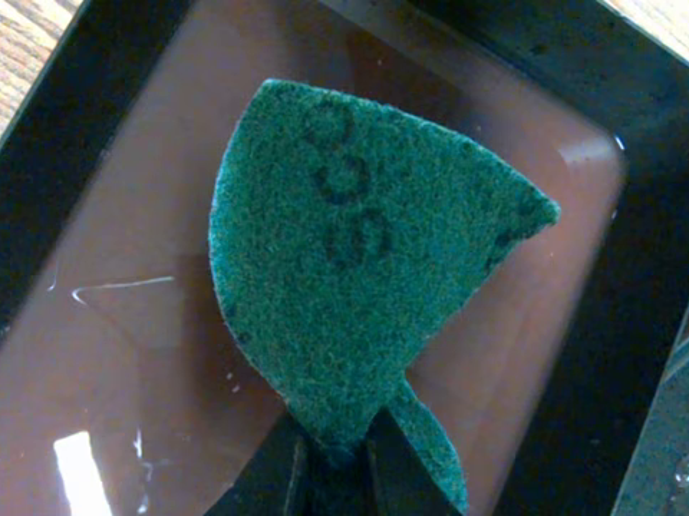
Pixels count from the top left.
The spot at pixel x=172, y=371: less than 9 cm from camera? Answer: No
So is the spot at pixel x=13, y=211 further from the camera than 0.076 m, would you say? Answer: Yes
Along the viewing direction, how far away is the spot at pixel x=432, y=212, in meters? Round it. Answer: 0.07 m
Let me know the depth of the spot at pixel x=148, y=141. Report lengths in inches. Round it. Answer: 6 in
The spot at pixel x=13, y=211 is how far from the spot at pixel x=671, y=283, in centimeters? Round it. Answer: 20 cm
